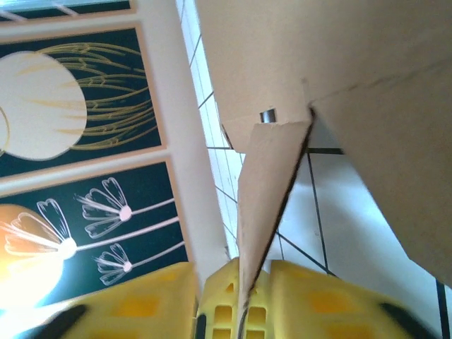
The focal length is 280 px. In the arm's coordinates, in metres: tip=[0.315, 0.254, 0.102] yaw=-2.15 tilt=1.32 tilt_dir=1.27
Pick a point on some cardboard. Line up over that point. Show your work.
Cardboard: at (369, 63)
Spot straight below the gripper: (449, 215)
Error right in the picture ≈ -0.066 m
Error up in the picture ≈ 0.037 m
Picture right, in the arm's axes = (cos(yaw), sin(yaw)) = (cos(-2.15), sin(-2.15)) = (-0.547, -0.837)
Picture up, in the arm's axes = (-sin(yaw), cos(yaw)) = (0.837, -0.547)
Move = error right · picture right + error up · picture up = -0.066 · (-0.547, -0.837) + 0.037 · (0.837, -0.547) = (0.067, 0.035) m
Goal = tip + move = (0.315, 0.254) + (0.067, 0.035) = (0.382, 0.289) m
Distance to move = √(0.067² + 0.035²) = 0.076 m
Already lined up (within 0.02 m)? 0.076 ≥ 0.02, so no
